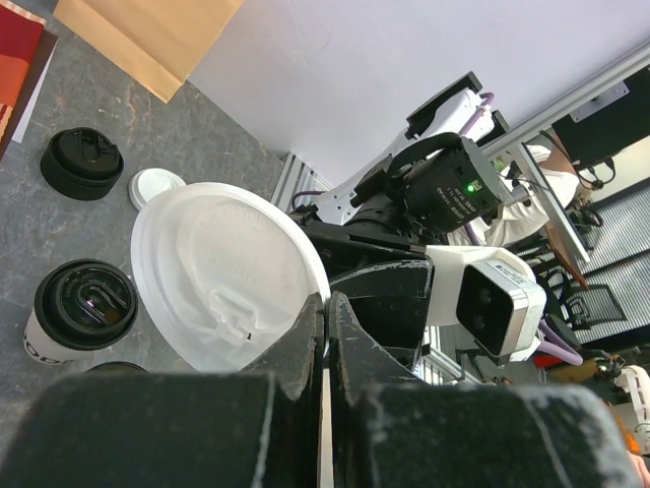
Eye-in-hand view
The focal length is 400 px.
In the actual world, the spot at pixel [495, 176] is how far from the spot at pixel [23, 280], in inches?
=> Straight line: 19.8 in.
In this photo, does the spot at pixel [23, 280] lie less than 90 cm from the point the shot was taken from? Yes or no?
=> yes
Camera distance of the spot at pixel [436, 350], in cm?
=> That's 99.8 cm.
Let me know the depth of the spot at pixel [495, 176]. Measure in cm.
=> Looks like 28.5 cm.
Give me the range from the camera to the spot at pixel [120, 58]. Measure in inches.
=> Estimated at 27.1 in.
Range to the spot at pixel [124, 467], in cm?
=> It's roughly 2.9 cm from the lens.
